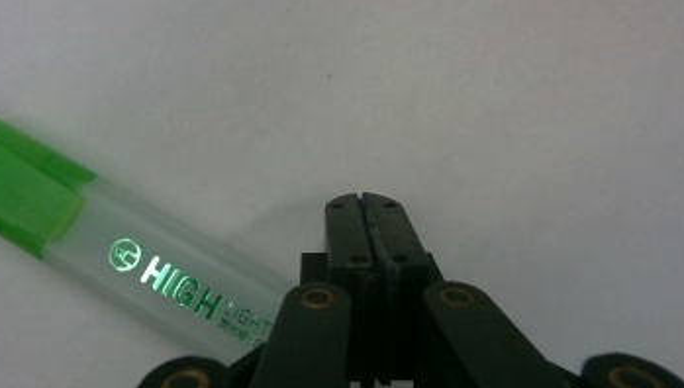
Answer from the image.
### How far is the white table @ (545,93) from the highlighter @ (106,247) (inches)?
Taking depth into account, the white table @ (545,93) and the highlighter @ (106,247) are 5.9 in apart.

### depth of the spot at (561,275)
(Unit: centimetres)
Relative to the camera, the spot at (561,275) sits at a depth of 13.7 cm.

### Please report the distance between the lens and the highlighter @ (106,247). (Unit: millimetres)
From the lens, the highlighter @ (106,247) is about 120 mm away.

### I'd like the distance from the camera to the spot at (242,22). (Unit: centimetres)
The spot at (242,22) sits 14.3 cm from the camera.

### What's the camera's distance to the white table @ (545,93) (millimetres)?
Looking through the camera, the white table @ (545,93) is about 148 mm away.

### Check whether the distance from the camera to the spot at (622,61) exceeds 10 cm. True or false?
true

